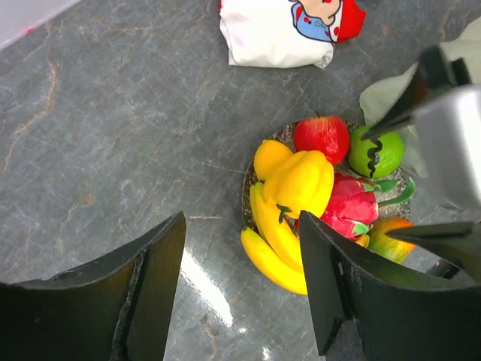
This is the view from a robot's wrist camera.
In this view, are the fingertips located to the left of the yellow pepper at 299,184? True or false?
true
Using the yellow pepper at 299,184 as the anchor, say whether the round speckled dish at 398,210 is right or left of it in the image.
right
the spot where the round speckled dish at 398,210 is: what camera-relative move (left/right, up/down, forward/back) gets the red apple at 325,134 there?
6in to the right, 4in down and 3in forward
Would the gripper's fingertips be past the yellow pepper at 299,184 after a 3in push forward? True or false?
false
